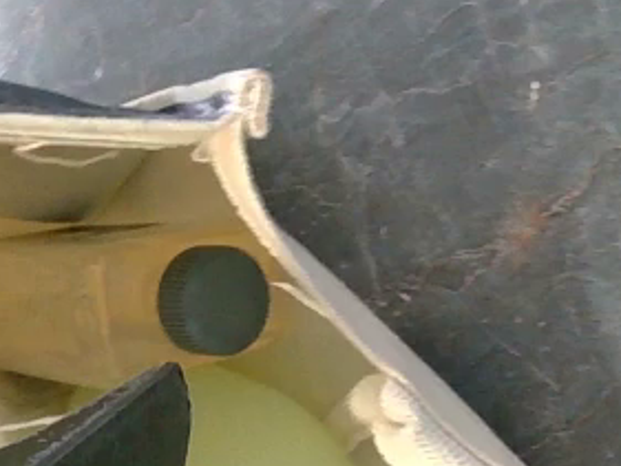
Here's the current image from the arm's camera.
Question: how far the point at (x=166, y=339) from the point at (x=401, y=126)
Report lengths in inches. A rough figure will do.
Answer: Roughly 4 inches in a straight line.

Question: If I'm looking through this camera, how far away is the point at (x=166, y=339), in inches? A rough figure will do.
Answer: I'd say 11 inches.

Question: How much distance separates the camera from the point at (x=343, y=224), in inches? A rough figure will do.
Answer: I'd say 11 inches.

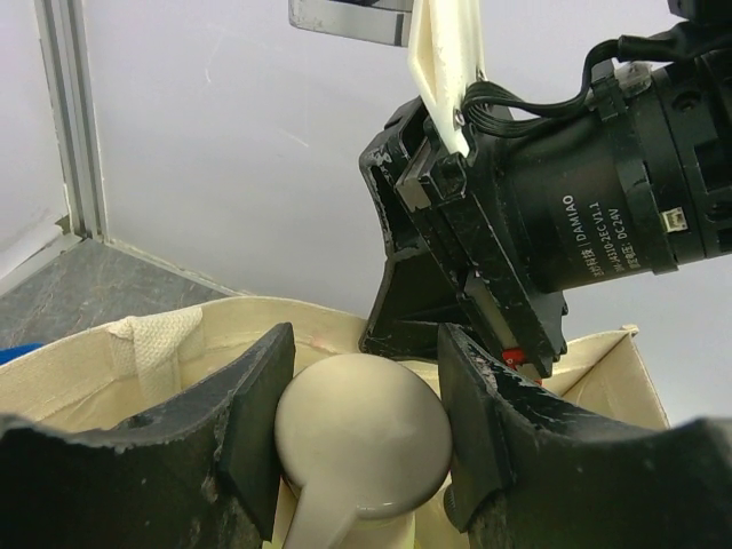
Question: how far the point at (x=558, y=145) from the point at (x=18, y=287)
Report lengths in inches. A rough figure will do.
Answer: Roughly 24 inches in a straight line.

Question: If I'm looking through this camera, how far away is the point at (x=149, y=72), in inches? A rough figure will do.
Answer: I'd say 19 inches.

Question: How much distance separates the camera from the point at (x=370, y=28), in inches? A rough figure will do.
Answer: I'd say 5 inches.

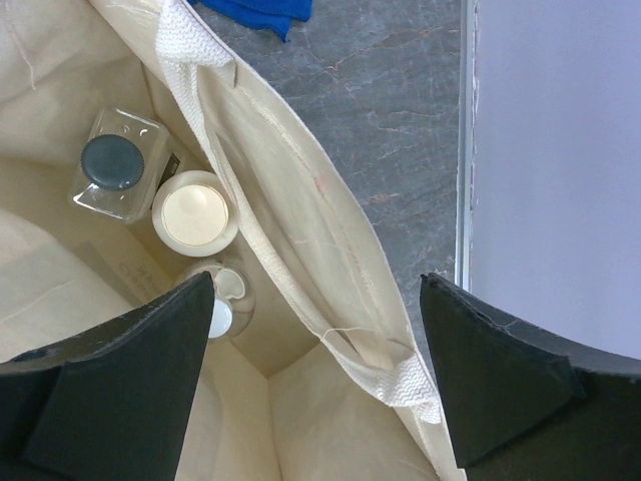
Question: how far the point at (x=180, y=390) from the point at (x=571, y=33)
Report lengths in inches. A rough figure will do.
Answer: Roughly 19 inches in a straight line.

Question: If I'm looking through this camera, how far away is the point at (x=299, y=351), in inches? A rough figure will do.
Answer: I'd say 17 inches.

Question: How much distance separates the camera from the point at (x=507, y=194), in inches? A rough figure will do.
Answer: I'd say 19 inches.

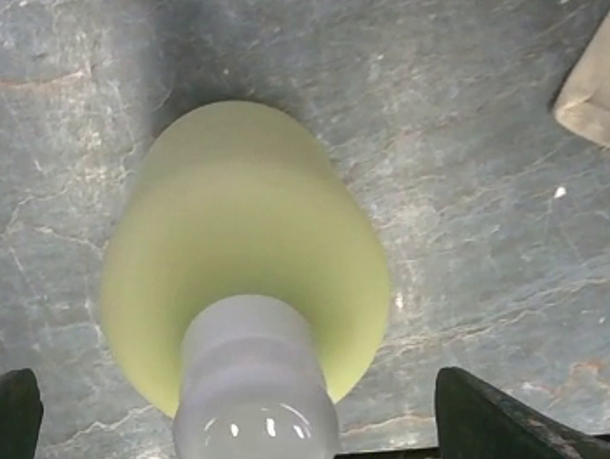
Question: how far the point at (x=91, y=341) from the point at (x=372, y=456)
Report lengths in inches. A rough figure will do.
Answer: Roughly 6 inches in a straight line.

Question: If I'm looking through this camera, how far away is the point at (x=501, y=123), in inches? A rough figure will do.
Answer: I'd say 11 inches.

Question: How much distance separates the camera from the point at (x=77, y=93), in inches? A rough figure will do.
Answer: I'd say 10 inches.

